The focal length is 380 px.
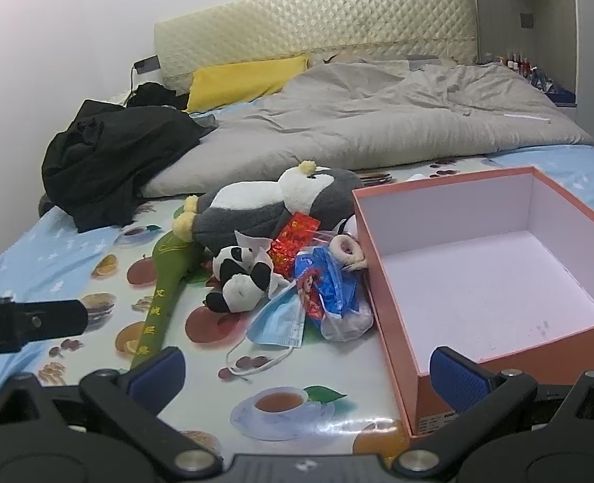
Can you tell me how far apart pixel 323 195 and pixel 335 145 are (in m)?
0.277

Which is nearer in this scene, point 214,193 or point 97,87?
point 214,193

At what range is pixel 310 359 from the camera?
1.444 feet

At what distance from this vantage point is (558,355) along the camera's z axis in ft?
0.815

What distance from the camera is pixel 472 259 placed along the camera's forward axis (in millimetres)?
536

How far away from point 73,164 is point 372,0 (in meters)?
1.705

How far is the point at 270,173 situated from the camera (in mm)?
843

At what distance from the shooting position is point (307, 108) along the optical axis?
1103 millimetres

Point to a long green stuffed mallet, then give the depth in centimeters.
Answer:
(165, 291), 55.7 centimeters

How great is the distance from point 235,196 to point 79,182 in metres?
0.512

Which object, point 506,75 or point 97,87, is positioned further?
point 97,87

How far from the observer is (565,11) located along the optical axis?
133.1 centimetres

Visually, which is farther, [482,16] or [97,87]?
[97,87]

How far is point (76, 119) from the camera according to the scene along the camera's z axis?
3.859 ft

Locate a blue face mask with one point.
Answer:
(276, 327)

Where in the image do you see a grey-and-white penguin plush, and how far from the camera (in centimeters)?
(271, 203), 61.6 centimeters

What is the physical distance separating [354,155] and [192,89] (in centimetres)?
138.7

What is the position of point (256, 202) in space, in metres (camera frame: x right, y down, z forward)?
(-0.065, -0.064, 0.612)

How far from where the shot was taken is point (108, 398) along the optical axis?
0.071m

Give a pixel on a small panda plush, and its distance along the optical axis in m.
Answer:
(240,275), 0.526 m

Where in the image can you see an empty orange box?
[411,348]

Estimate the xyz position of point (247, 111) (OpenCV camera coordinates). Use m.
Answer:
(-0.186, -0.489, 1.371)
